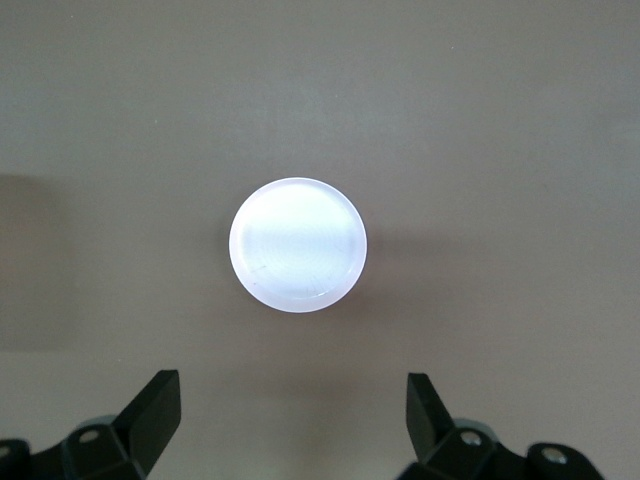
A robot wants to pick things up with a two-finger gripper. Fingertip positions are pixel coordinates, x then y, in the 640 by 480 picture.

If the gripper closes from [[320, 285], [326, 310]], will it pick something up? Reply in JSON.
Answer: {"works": true}

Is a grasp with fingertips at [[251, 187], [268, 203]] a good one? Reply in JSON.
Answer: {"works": true}

